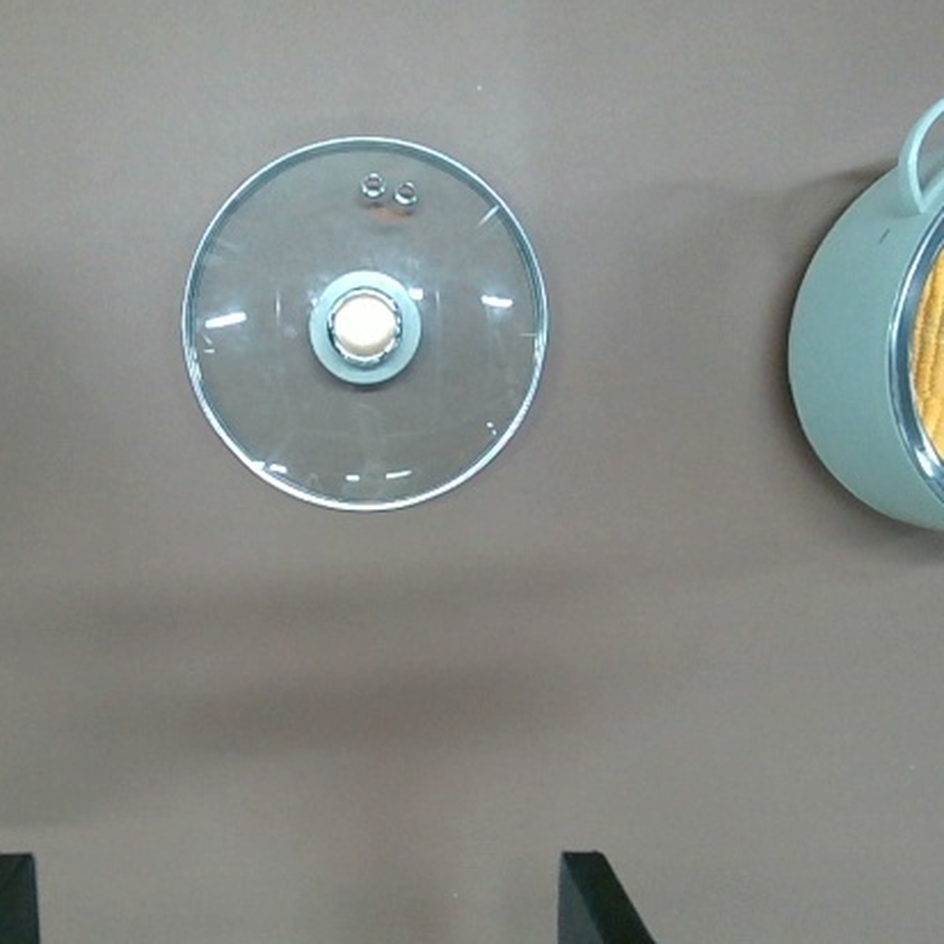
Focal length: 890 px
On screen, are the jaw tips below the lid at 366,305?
yes
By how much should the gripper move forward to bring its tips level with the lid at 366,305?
~41.4 cm
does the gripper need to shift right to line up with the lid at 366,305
yes
